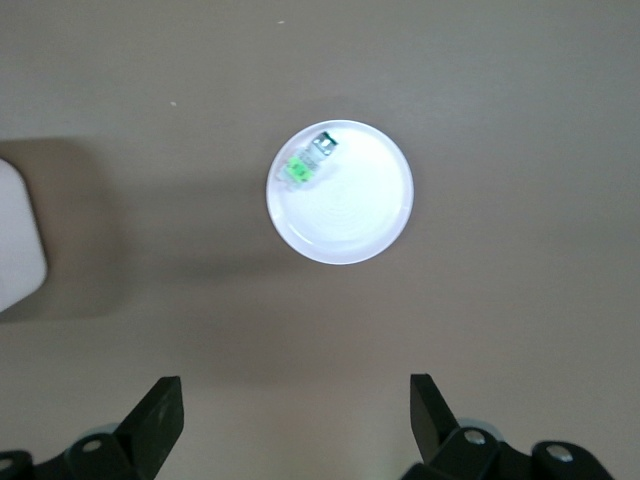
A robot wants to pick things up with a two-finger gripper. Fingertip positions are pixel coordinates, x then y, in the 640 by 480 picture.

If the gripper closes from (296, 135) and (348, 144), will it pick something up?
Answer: No

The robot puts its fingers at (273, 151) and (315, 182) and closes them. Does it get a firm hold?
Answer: Yes

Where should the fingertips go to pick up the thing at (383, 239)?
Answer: [[260, 195], [310, 194]]

